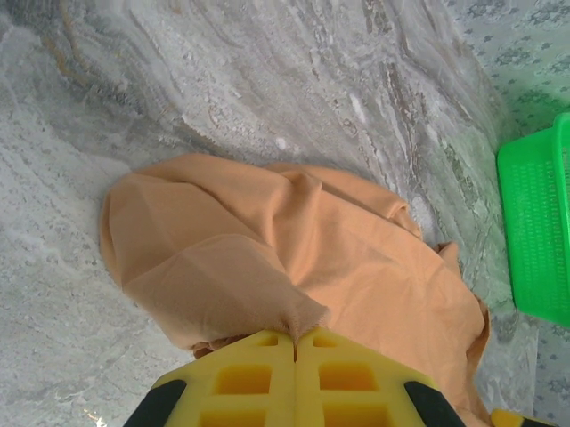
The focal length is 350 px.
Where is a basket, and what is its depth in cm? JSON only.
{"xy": [533, 164], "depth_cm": 53.9}
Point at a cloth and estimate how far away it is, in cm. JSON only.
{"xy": [307, 221], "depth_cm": 25.7}
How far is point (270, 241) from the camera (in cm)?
24.5
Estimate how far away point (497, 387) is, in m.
0.568
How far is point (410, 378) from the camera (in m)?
0.064
